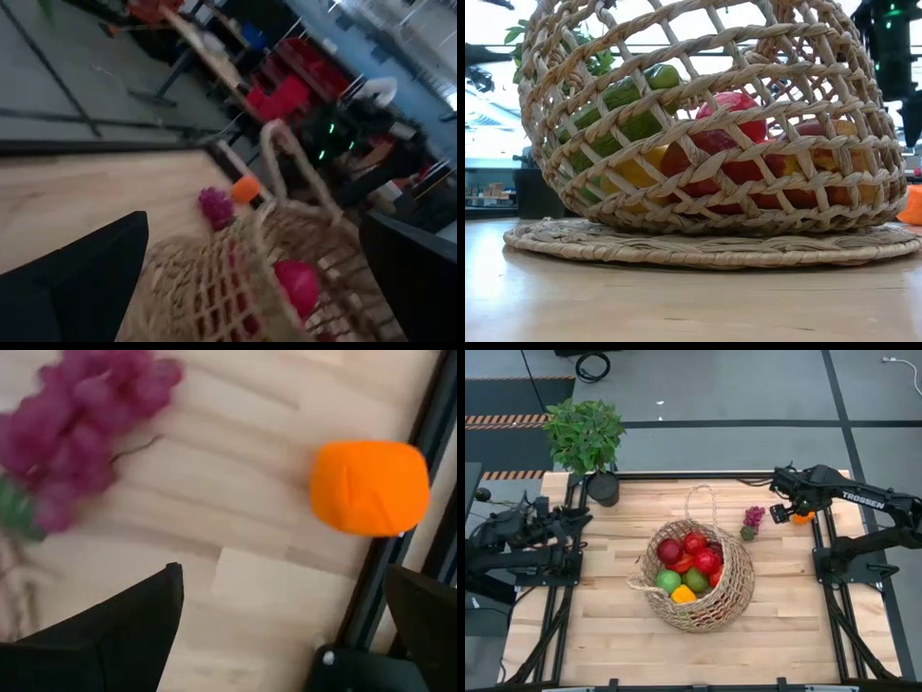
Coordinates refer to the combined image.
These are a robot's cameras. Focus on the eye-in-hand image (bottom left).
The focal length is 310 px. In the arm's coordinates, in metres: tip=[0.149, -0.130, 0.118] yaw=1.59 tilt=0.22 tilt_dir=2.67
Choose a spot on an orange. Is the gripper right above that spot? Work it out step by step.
Orange: at (370, 486)
Spot straight below the gripper: (255, 517)
Offset right in the picture ~ 0.059 m
Offset up in the picture ~ 0.028 m
Picture right, in the arm's axes = (cos(yaw), sin(yaw)) = (cos(1.59), sin(1.59)) = (-0.019, 1.000)
Picture up, in the arm's axes = (-sin(yaw), cos(yaw)) = (-1.000, -0.019)
Move = offset right * picture right + offset up * picture up = 0.059 * (-0.019, 1.000) + 0.028 * (-1.000, -0.019) = (-0.029, 0.058) m
New position = tip + move = (0.149, -0.130) + (-0.029, 0.058) = (0.120, -0.072) m
Distance to move = sqrt((-0.029)**2 + 0.058**2) = 0.065 m
Lined up (within 0.02 m)? 0.065 >= 0.02, so no
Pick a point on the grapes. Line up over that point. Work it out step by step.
Grapes: at (76, 432)
Spot straight below the gripper: (255, 517)
Offset right in the picture ~ -0.099 m
Offset up in the picture ~ 0.056 m
Picture right, in the arm's axes = (cos(yaw), sin(yaw)) = (cos(1.59), sin(1.59)) = (-0.019, 1.000)
Picture up, in the arm's axes = (-sin(yaw), cos(yaw)) = (-1.000, -0.019)
Move = offset right * picture right + offset up * picture up = -0.099 * (-0.019, 1.000) + 0.056 * (-1.000, -0.019) = (-0.054, -0.100) m
New position = tip + move = (0.149, -0.130) + (-0.054, -0.100) = (0.095, -0.230) m
Distance to move = sqrt((-0.054)**2 + (-0.100)**2) = 0.114 m
Already lined up (within 0.02 m)? 0.114 >= 0.02, so no
